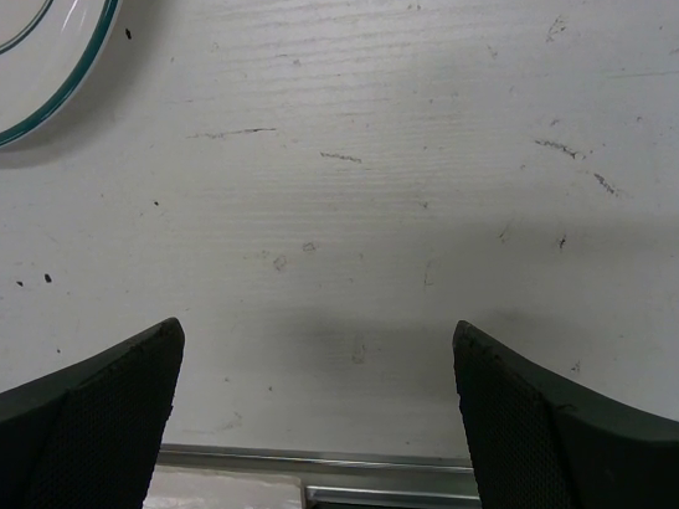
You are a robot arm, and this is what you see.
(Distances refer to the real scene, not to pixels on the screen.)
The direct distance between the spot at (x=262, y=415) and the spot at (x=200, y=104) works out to 14.5cm.
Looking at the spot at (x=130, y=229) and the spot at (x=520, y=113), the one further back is the spot at (x=130, y=229).
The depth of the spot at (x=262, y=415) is 23.6cm.
